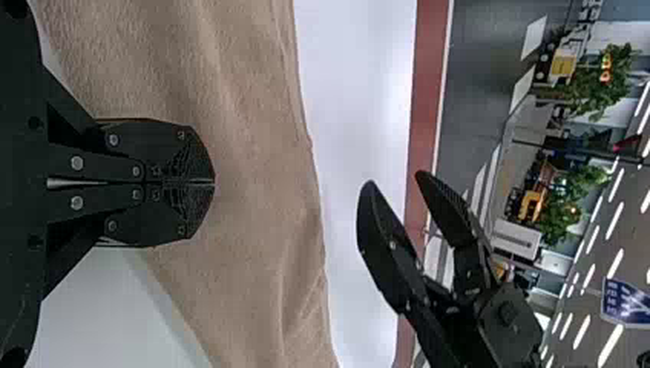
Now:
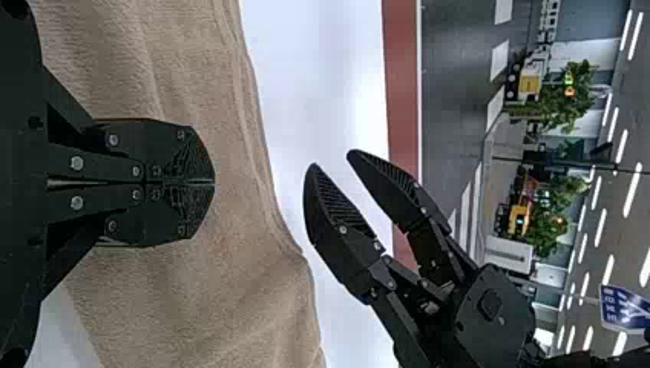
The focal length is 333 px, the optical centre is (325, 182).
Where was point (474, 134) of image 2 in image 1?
[496, 114]
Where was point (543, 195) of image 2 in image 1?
[560, 183]
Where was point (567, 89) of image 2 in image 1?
[603, 74]
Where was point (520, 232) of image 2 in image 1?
[531, 218]
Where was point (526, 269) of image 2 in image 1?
[532, 255]
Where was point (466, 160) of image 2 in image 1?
[485, 141]
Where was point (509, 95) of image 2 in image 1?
[539, 76]
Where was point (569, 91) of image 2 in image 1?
[604, 76]
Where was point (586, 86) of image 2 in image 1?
[624, 72]
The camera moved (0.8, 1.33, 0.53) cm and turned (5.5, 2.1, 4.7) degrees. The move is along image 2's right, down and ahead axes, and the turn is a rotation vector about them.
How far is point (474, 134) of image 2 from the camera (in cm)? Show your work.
Same point in image 1: (496, 114)
Lens distortion: small
Corrected for the turn = (496, 114) rotated by (-5.5, -2.1, -4.7) degrees = (474, 135)
Disparity in y = 135 - 134 = 1 px, too small to triangulate
Estimated depth ~ 535.8 cm
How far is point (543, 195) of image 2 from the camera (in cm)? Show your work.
Same point in image 1: (560, 183)
Lens distortion: small
Corrected for the turn = (560, 183) rotated by (-5.5, -2.1, -4.7) degrees = (543, 196)
Disparity in y = 196 - 195 = 1 px, too small to triangulate
Estimated depth ~ 1043.0 cm
